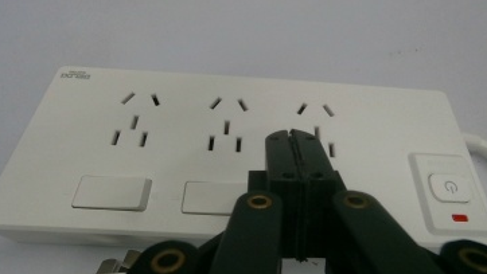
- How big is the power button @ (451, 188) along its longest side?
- 1.8 centimeters.
